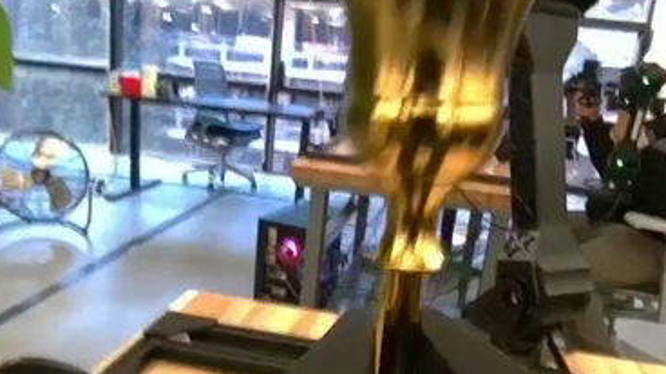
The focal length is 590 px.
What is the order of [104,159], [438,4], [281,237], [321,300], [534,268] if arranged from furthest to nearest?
[104,159]
[281,237]
[321,300]
[534,268]
[438,4]

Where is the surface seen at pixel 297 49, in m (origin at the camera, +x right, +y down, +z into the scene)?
(-0.292, -1.144, 5.035)

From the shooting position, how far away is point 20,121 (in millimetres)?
5196

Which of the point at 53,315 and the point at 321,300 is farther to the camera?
the point at 53,315

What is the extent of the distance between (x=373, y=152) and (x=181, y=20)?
535.1 cm

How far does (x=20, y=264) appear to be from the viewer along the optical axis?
3.423 m

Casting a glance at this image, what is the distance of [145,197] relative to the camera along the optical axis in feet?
16.828

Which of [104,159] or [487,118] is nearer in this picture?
[487,118]

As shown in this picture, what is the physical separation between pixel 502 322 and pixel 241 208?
467.6 cm

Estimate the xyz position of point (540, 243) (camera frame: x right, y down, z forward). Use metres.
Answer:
(0.191, 0.052, 0.534)

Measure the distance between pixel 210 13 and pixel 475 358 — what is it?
17.402 ft

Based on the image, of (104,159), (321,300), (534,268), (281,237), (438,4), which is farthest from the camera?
(104,159)

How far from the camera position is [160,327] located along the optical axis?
675 millimetres

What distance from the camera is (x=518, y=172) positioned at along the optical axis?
0.552 m

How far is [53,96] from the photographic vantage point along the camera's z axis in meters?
5.196

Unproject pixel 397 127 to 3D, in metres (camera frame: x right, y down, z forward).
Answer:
(0.009, -0.008, 0.084)

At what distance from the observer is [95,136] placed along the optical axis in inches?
204.98

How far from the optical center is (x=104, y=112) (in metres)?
5.185

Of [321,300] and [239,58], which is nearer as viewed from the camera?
[321,300]

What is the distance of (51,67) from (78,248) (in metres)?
2.141

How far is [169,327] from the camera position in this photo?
67.9 centimetres

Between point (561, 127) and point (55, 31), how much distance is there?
5.477m
